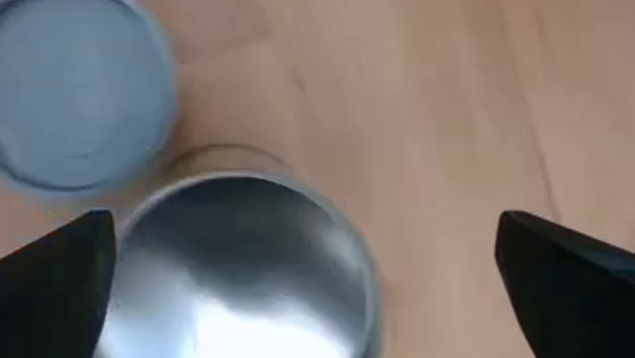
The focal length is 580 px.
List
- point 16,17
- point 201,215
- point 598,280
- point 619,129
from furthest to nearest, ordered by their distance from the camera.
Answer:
point 619,129
point 16,17
point 201,215
point 598,280

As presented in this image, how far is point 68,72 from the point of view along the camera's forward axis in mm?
166

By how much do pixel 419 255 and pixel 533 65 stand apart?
89mm

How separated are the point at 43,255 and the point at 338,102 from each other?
0.160 metres

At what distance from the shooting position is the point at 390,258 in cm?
24.0

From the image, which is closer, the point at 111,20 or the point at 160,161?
the point at 111,20

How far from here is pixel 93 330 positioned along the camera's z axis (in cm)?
9.3

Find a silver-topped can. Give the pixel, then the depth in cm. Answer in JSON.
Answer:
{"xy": [238, 299], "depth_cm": 13.5}

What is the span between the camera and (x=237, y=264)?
0.134 m

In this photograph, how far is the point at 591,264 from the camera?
0.086m

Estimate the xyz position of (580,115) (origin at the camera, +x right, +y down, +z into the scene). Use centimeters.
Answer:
(10.6, -2.6, 24.4)

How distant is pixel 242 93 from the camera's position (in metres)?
0.222

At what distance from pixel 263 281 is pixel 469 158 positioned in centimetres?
13.1

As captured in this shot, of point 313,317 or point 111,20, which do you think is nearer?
point 313,317

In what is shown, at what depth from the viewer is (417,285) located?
0.244 metres

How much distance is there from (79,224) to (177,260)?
40 mm

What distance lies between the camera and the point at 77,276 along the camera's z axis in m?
0.085

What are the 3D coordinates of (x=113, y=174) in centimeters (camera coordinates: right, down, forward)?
(-6.1, -0.1, 16.7)
